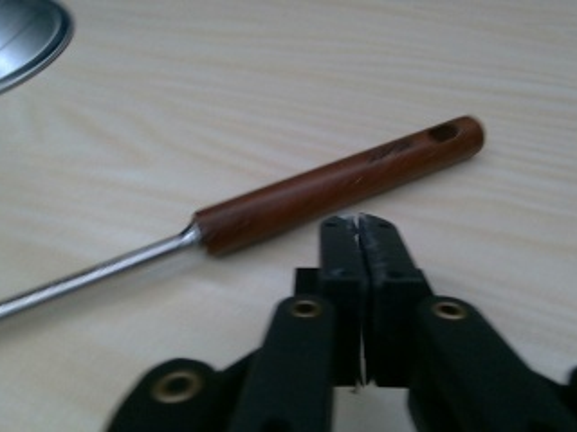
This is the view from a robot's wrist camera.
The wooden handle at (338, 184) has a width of 1.7 centimetres.
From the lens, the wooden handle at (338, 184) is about 14.8 centimetres away.
